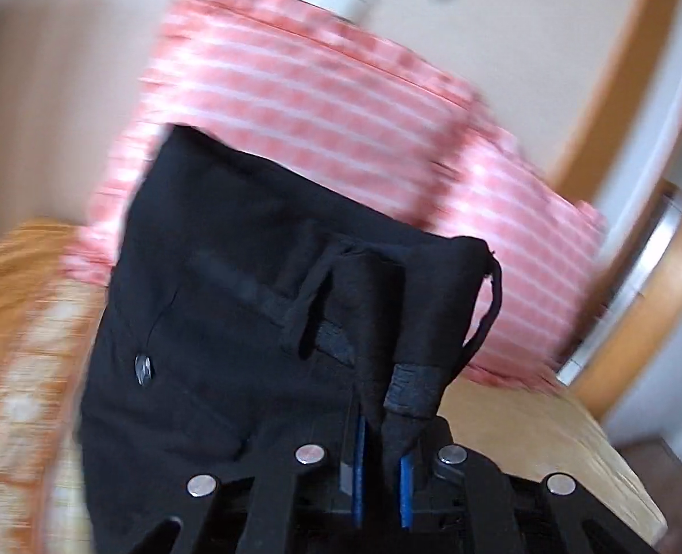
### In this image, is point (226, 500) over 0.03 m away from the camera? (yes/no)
yes

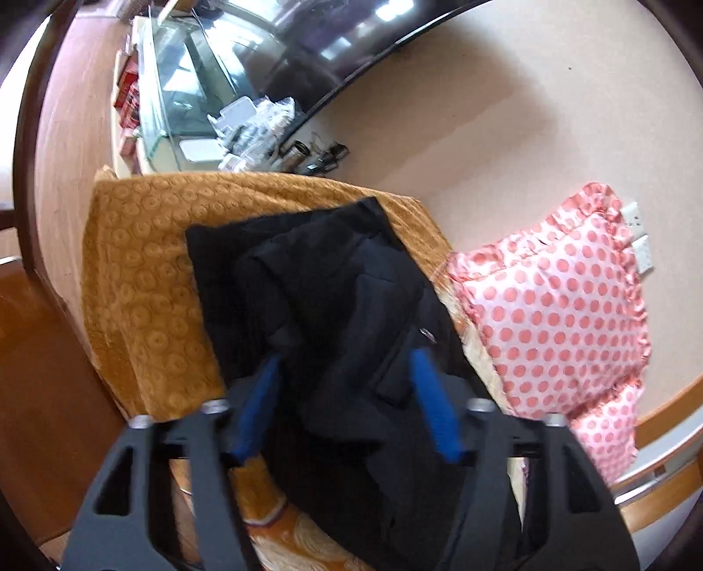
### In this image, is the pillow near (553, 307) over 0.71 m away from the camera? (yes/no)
no

